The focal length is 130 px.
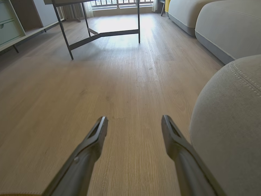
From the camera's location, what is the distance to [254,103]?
0.18m

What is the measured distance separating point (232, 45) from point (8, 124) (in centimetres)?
125.0

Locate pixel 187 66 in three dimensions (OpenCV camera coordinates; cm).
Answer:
(38.8, -21.6, 90.9)

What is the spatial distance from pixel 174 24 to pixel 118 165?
6.508ft

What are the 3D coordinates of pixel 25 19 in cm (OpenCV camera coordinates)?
(-122.0, -91.3, 153.6)

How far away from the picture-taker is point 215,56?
97.3cm

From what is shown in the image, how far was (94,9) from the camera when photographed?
2.91 metres

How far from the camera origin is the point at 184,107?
2.033 feet

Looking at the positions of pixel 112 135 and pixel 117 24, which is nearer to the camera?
pixel 112 135

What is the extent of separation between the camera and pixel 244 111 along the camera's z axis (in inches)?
7.40

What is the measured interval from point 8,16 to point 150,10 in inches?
101.70

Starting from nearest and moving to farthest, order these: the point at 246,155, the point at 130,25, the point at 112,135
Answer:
the point at 246,155
the point at 112,135
the point at 130,25

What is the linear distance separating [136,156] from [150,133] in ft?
0.34

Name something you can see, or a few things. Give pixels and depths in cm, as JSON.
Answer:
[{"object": "grey stitched seat", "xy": [253, 122], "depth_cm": 17.2}]

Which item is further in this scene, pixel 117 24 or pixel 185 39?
pixel 117 24

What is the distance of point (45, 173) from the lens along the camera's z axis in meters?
0.45

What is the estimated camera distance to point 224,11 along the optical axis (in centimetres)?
80.5

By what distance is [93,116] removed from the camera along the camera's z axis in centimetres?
63.1
